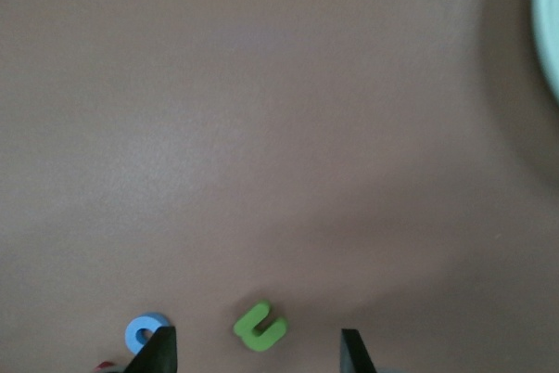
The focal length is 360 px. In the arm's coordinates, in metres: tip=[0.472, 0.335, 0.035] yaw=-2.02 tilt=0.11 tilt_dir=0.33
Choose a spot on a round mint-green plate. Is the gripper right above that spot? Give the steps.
Round mint-green plate: at (554, 4)
Going straight down, the gripper lands at: (269, 314)
Offset right in the picture ~ 0.144 m
Offset up in the picture ~ 0.159 m
Picture right, in the arm's axes = (cos(yaw), sin(yaw)) = (cos(-2.02), sin(-2.02)) = (-0.434, -0.901)
Picture up, in the arm's axes = (-sin(yaw), cos(yaw)) = (0.901, -0.434)
Move = offset right * picture right + offset up * picture up = 0.144 * (-0.434, -0.901) + 0.159 * (0.901, -0.434) = (0.081, -0.199) m
Target = tip + move = (0.472, 0.335) + (0.081, -0.199) = (0.553, 0.136) m
Length of the move = sqrt(0.081**2 + (-0.199)**2) = 0.215 m
Lined up (within 0.02 m)? 0.215 >= 0.02, so no
